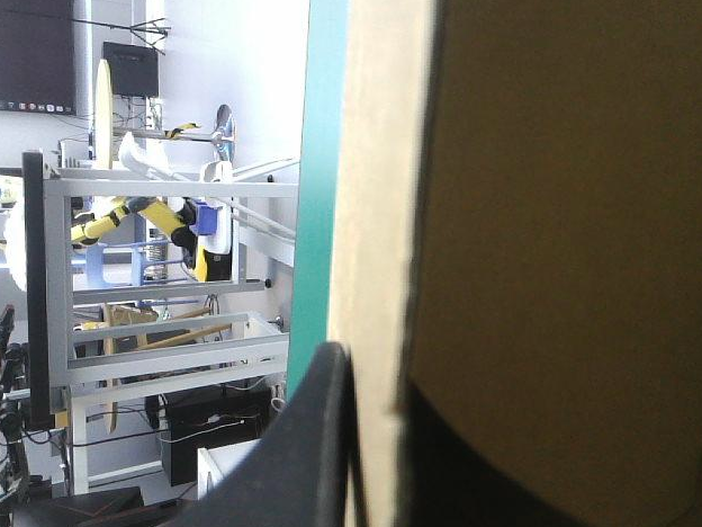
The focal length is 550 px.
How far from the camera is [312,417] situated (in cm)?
8.7

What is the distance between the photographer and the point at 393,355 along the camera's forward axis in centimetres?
9.7

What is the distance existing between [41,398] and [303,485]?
4.512 ft

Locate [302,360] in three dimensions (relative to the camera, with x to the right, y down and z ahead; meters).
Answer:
(-0.052, 0.103, 0.597)

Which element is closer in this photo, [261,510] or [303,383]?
[261,510]

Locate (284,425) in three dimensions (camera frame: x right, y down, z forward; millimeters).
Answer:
(-10, 24, 85)

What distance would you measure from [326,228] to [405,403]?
1.472 ft

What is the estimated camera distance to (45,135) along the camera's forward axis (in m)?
4.080

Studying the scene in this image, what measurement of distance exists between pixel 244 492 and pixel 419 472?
21mm

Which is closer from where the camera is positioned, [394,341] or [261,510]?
[261,510]

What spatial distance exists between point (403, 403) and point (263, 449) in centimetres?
2.3

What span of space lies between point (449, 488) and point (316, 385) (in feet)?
0.111

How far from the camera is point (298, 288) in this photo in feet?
1.946

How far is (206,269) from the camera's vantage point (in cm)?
273.9

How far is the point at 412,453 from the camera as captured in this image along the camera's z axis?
0.076 metres

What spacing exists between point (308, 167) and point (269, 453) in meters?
0.497

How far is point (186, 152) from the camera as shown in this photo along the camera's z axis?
11.474ft

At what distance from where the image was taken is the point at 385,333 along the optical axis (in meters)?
0.096

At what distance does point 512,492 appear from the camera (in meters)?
0.066

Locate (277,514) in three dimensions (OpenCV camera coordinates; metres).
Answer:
(-0.008, 0.027, 0.063)
